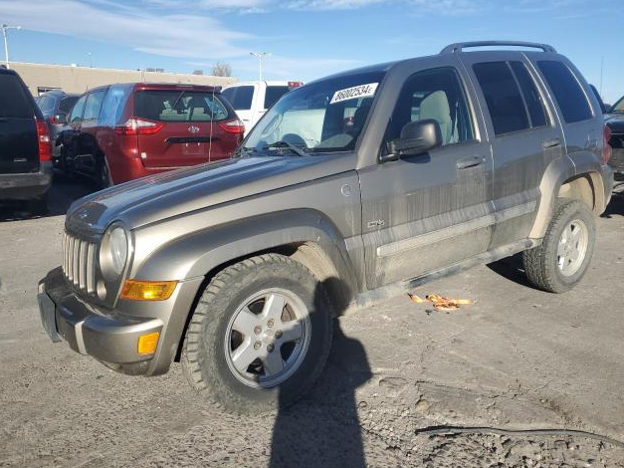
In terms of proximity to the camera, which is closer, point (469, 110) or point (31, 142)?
point (469, 110)

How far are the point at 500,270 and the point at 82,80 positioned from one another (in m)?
50.4

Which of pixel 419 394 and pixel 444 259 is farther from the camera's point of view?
pixel 444 259

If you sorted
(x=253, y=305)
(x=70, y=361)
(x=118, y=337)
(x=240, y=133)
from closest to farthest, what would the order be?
(x=118, y=337)
(x=253, y=305)
(x=70, y=361)
(x=240, y=133)

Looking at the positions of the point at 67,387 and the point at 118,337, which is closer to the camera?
the point at 118,337

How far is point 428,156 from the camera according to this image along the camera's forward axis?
3456mm

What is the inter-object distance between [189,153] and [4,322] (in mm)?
3962

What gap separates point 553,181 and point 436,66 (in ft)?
4.48

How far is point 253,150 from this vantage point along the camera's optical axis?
12.9 feet

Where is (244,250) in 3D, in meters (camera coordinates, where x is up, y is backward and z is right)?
(-0.08, -2.67, -0.34)

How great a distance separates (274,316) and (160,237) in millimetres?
752

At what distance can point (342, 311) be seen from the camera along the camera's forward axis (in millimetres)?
3147

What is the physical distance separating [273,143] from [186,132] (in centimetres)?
410

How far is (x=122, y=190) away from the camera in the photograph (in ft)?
10.8

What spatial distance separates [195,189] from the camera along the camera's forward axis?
112 inches

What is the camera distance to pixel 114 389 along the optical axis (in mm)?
3191

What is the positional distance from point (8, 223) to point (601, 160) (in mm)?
7582

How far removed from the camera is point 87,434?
108 inches

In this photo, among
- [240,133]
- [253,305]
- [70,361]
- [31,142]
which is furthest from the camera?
[240,133]

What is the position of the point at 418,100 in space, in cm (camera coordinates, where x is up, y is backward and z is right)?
(93, -364, 74)

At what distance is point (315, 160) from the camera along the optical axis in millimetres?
3151

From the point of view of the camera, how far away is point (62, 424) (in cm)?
282

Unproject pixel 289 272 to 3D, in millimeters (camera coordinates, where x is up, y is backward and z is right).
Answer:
(-206, -2832, -123)
